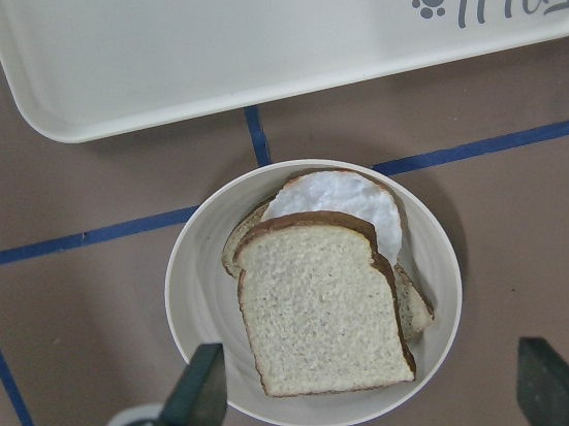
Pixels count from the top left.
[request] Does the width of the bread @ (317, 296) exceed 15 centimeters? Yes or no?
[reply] No
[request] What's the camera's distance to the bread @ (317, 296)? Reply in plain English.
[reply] Relative to the camera, the bread @ (317, 296) sits at a depth of 305 millimeters.
